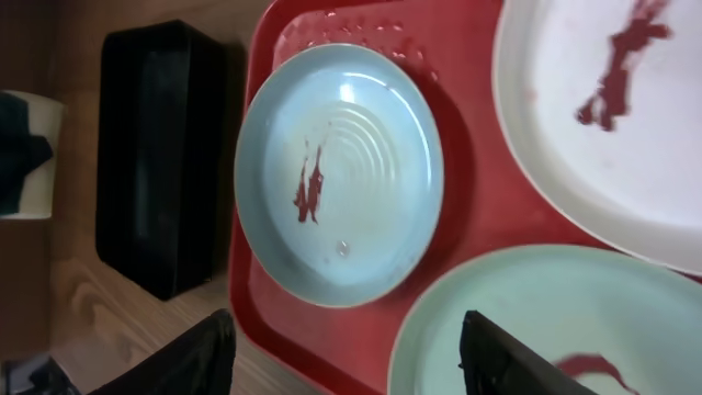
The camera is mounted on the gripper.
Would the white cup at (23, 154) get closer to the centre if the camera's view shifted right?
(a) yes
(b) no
(b)
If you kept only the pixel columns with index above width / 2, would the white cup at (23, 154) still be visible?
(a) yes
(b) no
(b)
